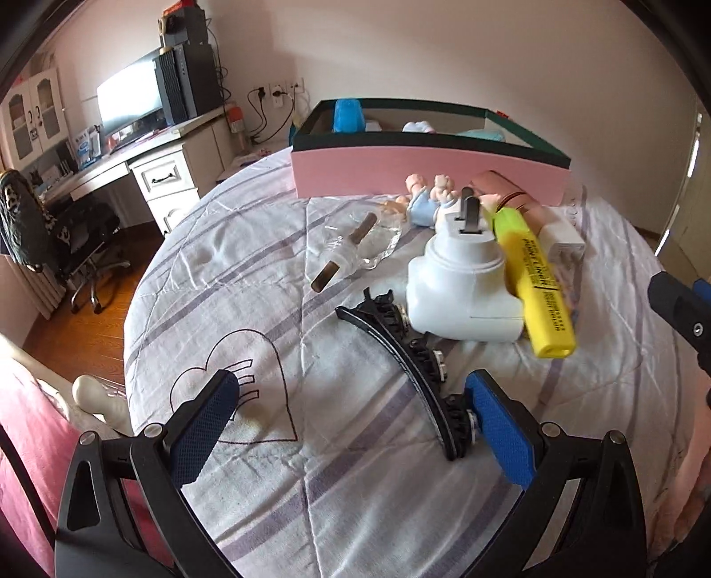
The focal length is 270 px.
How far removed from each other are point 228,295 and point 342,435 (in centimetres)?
10.6

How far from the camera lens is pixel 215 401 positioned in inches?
3.44

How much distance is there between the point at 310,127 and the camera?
26.3cm

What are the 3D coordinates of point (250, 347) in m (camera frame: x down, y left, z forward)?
(0.027, 0.050, 0.130)

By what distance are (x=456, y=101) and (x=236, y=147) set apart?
1.14 m

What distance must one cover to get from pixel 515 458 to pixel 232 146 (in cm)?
144.1

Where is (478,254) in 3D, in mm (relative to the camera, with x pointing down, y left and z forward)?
(-16, -52, 101)

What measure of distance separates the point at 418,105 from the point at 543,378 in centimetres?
42.2

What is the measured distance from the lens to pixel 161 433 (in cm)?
6.1

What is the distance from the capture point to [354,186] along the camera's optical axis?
23.2 centimetres

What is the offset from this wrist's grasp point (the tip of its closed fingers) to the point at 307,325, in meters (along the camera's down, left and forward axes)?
(-0.018, 0.022, 0.008)

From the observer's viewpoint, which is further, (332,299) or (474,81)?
(474,81)

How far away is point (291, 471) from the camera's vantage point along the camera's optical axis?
89mm

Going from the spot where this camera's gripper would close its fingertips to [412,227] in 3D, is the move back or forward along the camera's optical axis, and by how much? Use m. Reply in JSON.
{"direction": "forward", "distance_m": 0.064}

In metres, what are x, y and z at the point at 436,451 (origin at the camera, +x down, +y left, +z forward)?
(0.063, -0.034, 0.091)

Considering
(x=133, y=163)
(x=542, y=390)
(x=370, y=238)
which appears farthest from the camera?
(x=133, y=163)

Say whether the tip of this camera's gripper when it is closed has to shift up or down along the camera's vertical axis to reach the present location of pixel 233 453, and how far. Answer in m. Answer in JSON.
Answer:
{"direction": "down", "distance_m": 0.032}

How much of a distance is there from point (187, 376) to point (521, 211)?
0.22 metres

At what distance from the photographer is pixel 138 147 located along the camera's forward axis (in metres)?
0.72

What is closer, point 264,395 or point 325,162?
point 264,395

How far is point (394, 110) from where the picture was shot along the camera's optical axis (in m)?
0.36

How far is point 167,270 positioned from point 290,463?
16.7 cm

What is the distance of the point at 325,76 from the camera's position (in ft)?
3.30

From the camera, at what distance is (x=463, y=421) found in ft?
0.30

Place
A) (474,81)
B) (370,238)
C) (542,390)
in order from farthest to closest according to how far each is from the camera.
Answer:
1. (474,81)
2. (370,238)
3. (542,390)

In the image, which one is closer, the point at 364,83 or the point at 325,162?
the point at 325,162

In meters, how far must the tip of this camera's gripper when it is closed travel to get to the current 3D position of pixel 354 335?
0.01
